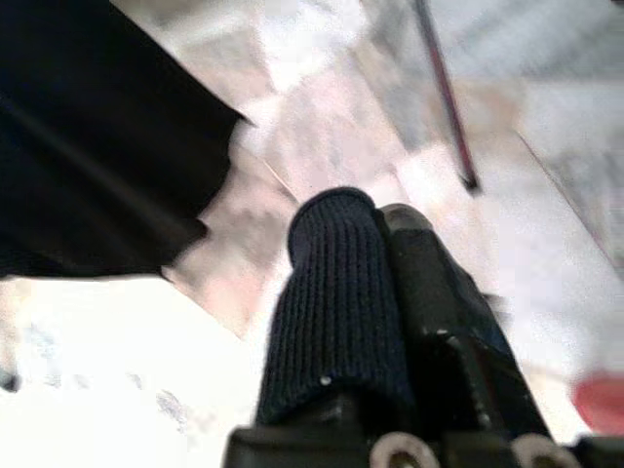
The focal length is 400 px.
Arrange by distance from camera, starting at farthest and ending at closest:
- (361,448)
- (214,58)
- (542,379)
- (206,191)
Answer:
(214,58) → (206,191) → (542,379) → (361,448)

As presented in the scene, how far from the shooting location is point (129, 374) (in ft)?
2.611

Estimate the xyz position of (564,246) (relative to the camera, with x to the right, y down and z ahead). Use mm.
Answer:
(423, 30, 655)

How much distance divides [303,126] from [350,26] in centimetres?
27.8

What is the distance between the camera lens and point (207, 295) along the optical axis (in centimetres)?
80.0

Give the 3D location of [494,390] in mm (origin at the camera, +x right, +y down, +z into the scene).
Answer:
(37, 32, 78)

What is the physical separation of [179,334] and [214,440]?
20.8 centimetres

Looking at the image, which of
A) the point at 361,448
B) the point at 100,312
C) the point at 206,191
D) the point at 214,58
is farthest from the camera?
the point at 214,58

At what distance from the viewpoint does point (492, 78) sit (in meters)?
0.808

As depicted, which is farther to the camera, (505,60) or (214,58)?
(214,58)

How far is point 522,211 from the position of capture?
69.3 cm

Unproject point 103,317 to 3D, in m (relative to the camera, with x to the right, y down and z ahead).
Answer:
(-0.451, 0.194, 0.859)

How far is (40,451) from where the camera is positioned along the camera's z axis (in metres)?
0.806

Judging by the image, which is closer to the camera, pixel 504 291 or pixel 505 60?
pixel 504 291

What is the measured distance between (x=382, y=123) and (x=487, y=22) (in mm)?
324

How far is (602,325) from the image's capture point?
605mm

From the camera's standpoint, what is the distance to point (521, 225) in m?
0.684

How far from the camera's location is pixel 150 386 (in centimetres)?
77.2

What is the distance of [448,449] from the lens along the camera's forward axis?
62mm

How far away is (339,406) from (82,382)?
942 millimetres

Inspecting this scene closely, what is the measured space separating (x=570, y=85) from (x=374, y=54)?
0.401 metres

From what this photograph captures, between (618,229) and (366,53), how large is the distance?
1.986 ft

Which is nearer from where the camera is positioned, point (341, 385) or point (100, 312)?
point (341, 385)
